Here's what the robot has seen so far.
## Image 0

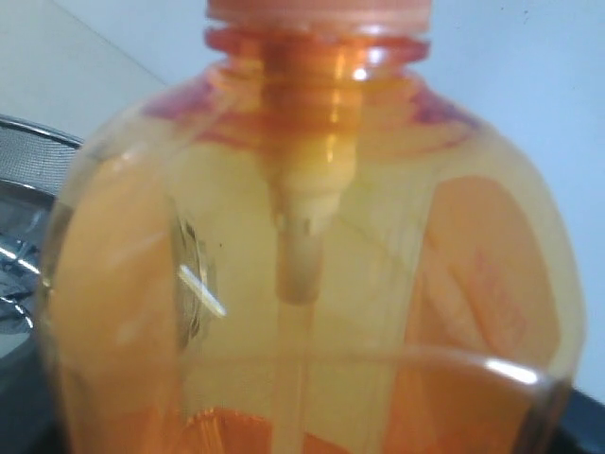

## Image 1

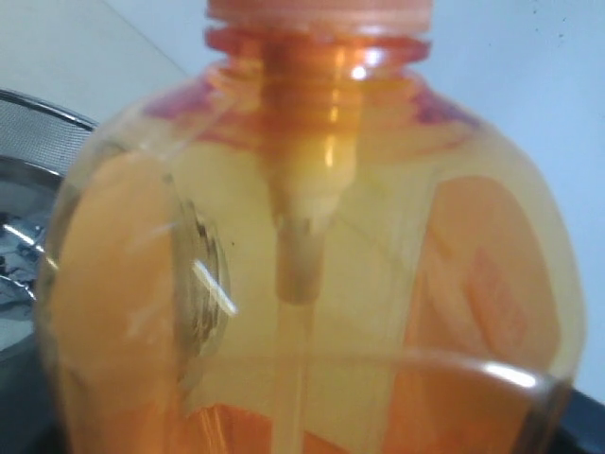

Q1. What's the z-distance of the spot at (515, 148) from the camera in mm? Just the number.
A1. 449

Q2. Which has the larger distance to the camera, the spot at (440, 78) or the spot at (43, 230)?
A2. spot at (440, 78)

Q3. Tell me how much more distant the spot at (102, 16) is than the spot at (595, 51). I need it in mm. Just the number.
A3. 264

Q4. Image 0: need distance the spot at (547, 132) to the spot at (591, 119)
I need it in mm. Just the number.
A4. 35

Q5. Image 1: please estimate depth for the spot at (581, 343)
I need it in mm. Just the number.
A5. 449

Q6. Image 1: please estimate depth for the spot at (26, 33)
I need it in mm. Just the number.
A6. 511

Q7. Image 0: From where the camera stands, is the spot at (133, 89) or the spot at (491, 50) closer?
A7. spot at (491, 50)

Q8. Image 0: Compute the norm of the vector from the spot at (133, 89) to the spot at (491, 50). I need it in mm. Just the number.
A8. 421

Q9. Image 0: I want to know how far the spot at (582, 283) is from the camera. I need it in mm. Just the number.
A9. 444

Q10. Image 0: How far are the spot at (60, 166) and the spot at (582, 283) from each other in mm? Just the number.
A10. 450

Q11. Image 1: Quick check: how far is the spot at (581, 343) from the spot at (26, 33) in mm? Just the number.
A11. 652

